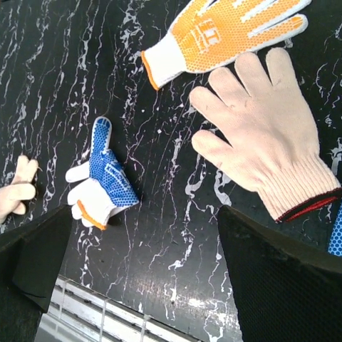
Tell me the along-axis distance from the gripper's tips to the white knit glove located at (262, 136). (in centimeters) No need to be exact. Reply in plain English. Along the tool axis, the white knit glove located at (262, 136) sits beyond the tool tip by 17 cm.
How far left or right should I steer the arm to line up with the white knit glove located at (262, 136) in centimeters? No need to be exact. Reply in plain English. The lateral shift required before the jaws line up with the white knit glove located at (262, 136) is 14 cm to the right.
